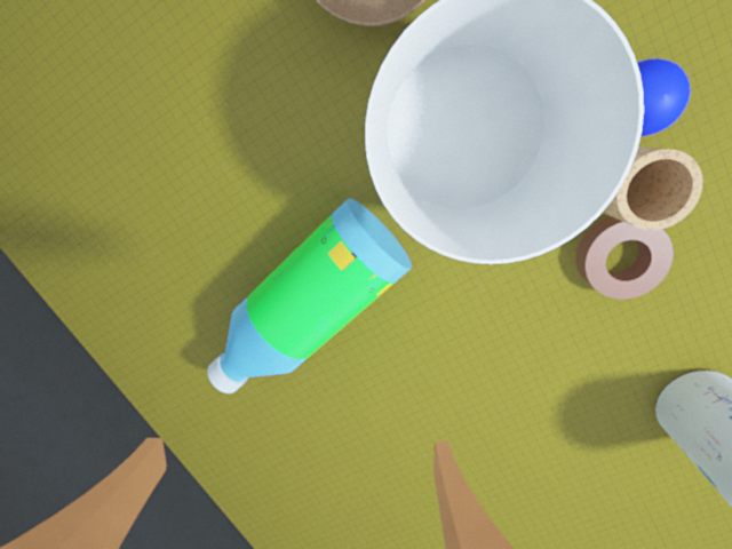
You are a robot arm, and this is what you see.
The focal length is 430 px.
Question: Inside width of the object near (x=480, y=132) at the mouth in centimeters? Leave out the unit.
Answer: 12.1

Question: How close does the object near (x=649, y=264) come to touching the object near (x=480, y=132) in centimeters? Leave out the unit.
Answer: 6.4

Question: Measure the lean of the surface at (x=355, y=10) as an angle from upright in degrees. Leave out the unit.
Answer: 44

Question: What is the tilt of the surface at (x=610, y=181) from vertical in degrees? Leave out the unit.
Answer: 2

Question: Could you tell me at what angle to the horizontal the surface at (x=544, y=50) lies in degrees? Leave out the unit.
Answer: 87

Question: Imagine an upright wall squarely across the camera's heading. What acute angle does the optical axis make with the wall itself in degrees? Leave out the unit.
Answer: 19

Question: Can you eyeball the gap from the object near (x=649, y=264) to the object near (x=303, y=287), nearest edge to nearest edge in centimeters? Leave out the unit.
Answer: 12.8

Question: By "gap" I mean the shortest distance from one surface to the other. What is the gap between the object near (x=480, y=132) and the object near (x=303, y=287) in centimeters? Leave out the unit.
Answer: 3.0

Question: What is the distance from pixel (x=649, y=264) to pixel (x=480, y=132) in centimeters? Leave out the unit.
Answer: 15.7

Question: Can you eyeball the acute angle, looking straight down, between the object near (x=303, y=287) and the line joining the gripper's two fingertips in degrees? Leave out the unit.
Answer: 44

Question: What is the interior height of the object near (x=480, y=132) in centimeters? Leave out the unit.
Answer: 11.7

